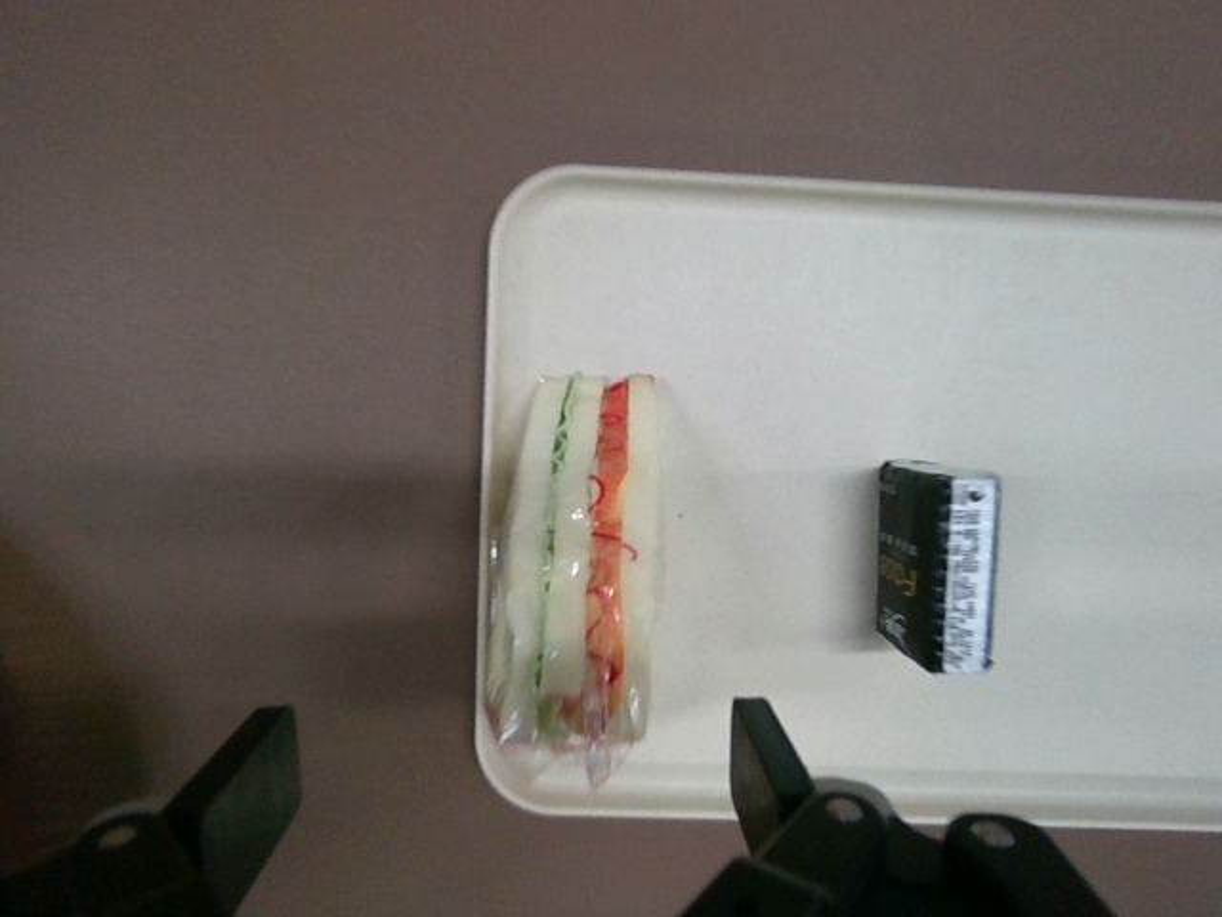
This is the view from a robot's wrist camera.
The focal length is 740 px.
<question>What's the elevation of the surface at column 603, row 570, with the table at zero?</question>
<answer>2.6 inches</answer>
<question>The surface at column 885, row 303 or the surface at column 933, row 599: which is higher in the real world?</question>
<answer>The surface at column 933, row 599</answer>
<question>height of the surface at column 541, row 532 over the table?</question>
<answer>2.3 inches</answer>
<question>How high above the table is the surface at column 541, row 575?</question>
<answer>2.6 inches</answer>
